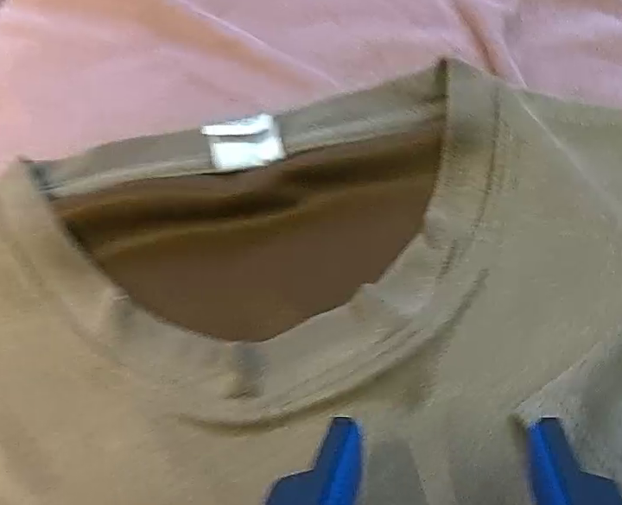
Q1. Locate the olive t-shirt and estimate the distance from the camera (centimetres).
A1. (178,429), 14.0cm

Q2. Depth estimate for the surface at (320,280), please. Answer in centimetres. Answer in a sentence.
A2. Relative to the camera, the surface at (320,280) sits at a depth of 16.1cm.

Q3. Is it the case that the white label is closer to the camera than the surface at (336,340)? (Y/N)
A3. N

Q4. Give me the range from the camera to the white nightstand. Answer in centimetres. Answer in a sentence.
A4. I can't find the white nightstand in this picture.

Q5. what is distance of the surface at (64,179) to the camera
Answer in centimetres. Answer in a sentence.
A5. The distance between the lens and the surface at (64,179) is 18.6cm.

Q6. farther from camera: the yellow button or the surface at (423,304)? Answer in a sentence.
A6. This photo doesn't show any yellow button.

